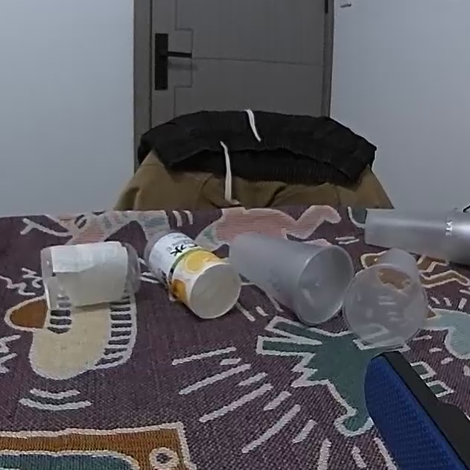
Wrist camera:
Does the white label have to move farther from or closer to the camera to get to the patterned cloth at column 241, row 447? Closer.
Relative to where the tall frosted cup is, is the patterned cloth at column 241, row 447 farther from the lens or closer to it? Closer.
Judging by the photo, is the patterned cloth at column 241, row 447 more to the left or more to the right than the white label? Right.
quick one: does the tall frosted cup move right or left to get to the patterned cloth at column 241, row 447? Left.
